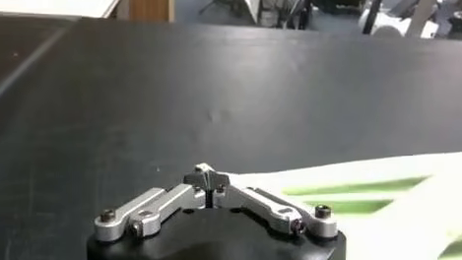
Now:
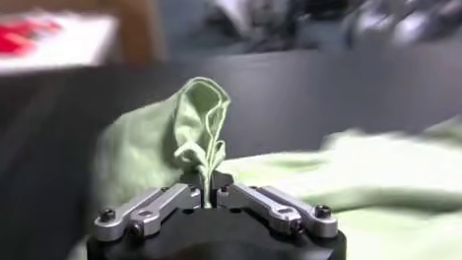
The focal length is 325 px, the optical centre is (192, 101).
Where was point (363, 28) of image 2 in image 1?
[380, 24]
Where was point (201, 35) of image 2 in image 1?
[209, 13]
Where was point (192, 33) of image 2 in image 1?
[200, 10]
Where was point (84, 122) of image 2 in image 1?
[85, 81]
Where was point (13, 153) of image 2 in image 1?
out of view
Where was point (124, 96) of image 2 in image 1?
[136, 56]
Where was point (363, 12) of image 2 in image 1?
[380, 10]
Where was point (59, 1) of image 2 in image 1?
out of view
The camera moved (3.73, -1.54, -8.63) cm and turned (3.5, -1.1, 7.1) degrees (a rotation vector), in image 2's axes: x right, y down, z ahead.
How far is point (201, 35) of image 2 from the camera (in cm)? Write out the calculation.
Same point in image 1: (209, 13)
Lens distortion: small
Corrected for the turn = (209, 13) rotated by (-3.5, 1.1, -7.1) degrees = (205, 32)
Parallax in x = 205 - 201 = 4 px, too small to triangulate
Depth by eye: about 343.2 cm
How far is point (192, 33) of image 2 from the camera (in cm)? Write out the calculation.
Same point in image 1: (200, 10)
Lens distortion: small
Corrected for the turn = (200, 10) rotated by (-3.5, 1.1, -7.1) degrees = (196, 30)
Parallax in x = 196 - 192 = 4 px, too small to triangulate
Depth by eye: about 352.6 cm
